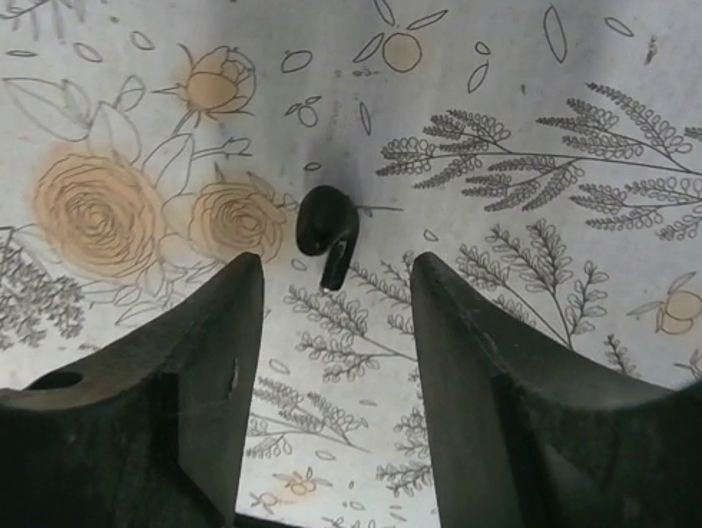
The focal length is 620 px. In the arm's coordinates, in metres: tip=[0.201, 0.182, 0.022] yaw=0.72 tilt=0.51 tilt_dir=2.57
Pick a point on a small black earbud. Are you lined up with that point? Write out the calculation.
Small black earbud: pixel (327, 220)
Where the gripper would land: (346, 237)
Offset right in the picture: about -0.005 m
Offset up in the picture: about 0.005 m
Picture right, in the arm's axes = (cos(yaw), sin(yaw)) = (cos(0.72), sin(0.72)) = (0.752, 0.659)
Picture up, in the arm's axes = (-sin(yaw), cos(yaw)) = (-0.659, 0.752)
Move = offset right * picture right + offset up * picture up = -0.005 * (0.752, 0.659) + 0.005 * (-0.659, 0.752) = (-0.007, 0.000) m
Target = tip + move = (0.201, 0.182) + (-0.007, 0.000) = (0.194, 0.182) m
Distance to move = sqrt((-0.007)^2 + 0.000^2) = 0.007 m
Lined up (within 0.02 m)? 0.007 < 0.02, so yes
